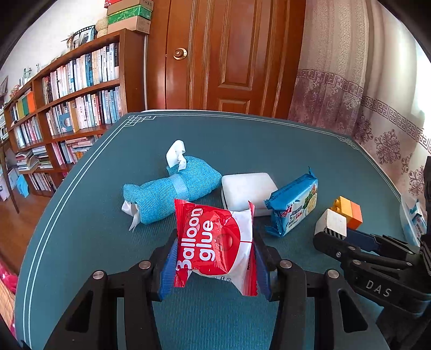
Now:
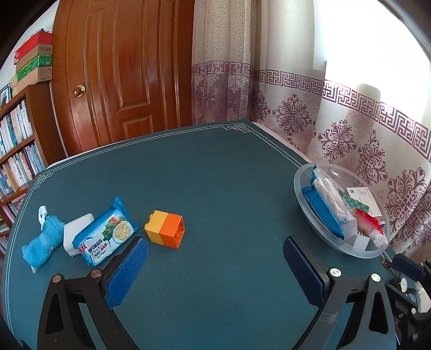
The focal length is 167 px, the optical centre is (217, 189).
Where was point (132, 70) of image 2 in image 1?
[240, 52]
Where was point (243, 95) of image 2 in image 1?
[354, 115]
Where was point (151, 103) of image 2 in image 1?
[252, 90]
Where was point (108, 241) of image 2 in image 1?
[303, 210]
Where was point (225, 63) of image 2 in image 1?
[343, 80]
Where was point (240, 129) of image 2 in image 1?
[350, 144]
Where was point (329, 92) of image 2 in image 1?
[425, 140]
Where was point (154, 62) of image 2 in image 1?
[263, 52]
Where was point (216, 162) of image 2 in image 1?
[347, 167]
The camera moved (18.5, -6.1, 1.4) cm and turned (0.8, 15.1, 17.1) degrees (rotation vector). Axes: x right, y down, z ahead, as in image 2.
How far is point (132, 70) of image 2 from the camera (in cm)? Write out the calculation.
In image 1: (240, 52)
Lens distortion: too large to triangulate
Depth ≈ 61.5 cm
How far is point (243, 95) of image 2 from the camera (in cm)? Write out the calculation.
In image 1: (354, 115)
Lens distortion: too large to triangulate
Depth ≈ 49.6 cm
